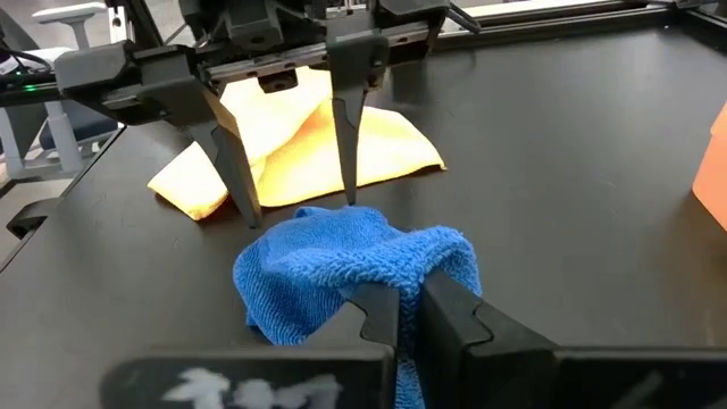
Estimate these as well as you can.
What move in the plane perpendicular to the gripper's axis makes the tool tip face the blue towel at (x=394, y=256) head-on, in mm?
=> 3 mm to the left and 10 mm up, then it's aligned.
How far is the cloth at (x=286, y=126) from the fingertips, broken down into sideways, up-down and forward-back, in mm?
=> Move 84 mm to the left, 5 mm up and 256 mm forward.
